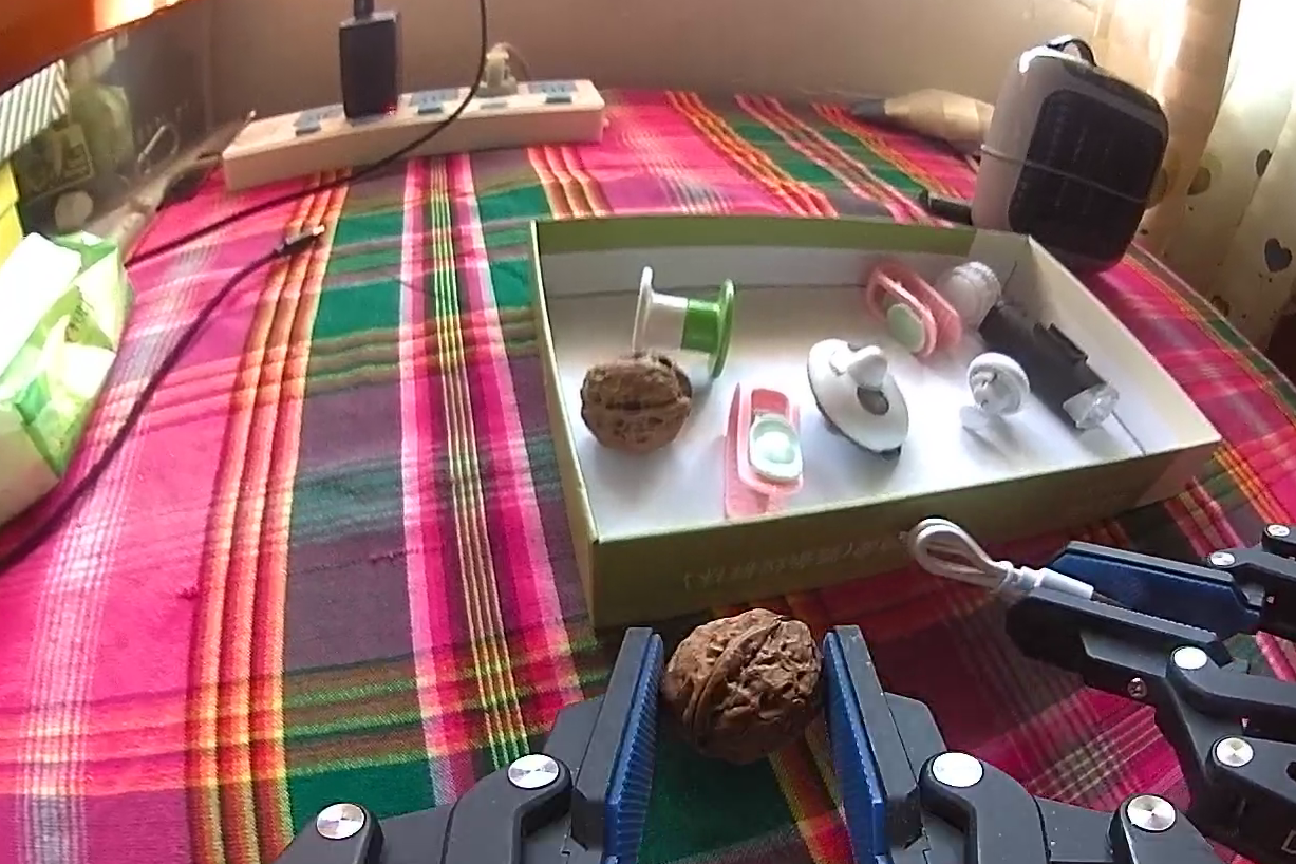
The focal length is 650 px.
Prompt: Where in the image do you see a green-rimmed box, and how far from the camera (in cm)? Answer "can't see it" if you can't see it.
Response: x=845, y=561, 16.5 centimetres

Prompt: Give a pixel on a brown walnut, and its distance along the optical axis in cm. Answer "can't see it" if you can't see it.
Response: x=745, y=684, 10.4 centimetres

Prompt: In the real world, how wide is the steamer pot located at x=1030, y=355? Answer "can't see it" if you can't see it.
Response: can't see it

